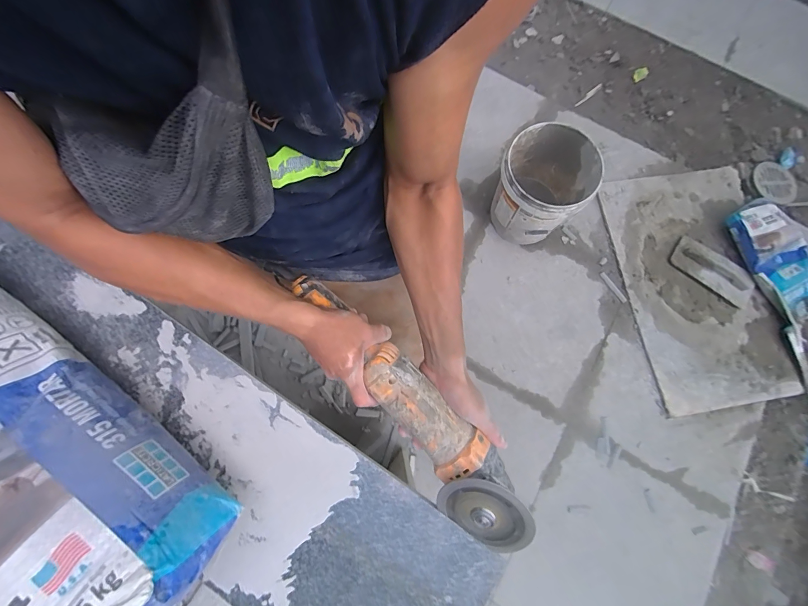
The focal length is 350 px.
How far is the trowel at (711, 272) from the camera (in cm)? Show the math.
Opposite edges: (675, 246), (751, 296)
Real size ≈ 34.3 cm
Size in pixels = √((751 - 675)² + (296 - 246)²) = 91 px
Distance = focal length · real size / size in pixels = 350 · 34.3 / 91 = 131.9 cm
